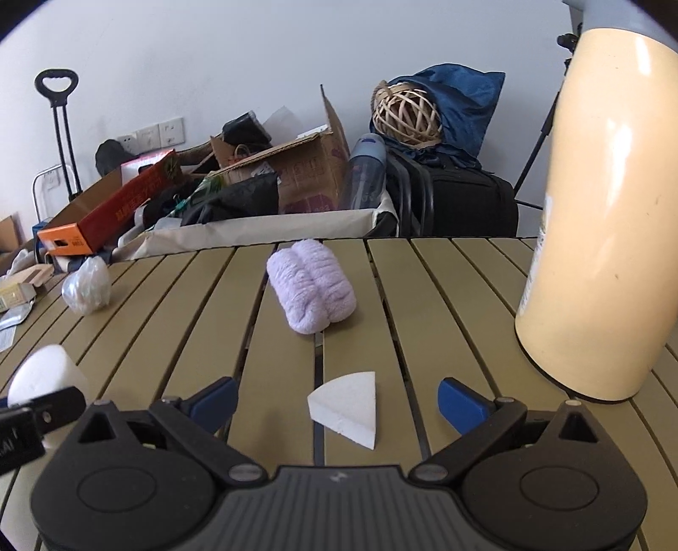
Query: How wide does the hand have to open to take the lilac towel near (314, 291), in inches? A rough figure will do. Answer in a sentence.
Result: In reality, the lilac towel near (314, 291) is 2 inches wide.
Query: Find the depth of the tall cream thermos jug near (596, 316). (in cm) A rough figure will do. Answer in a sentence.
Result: The depth of the tall cream thermos jug near (596, 316) is 15 centimetres.
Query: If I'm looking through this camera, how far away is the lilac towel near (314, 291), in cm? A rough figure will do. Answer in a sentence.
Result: The lilac towel near (314, 291) sits 22 centimetres from the camera.
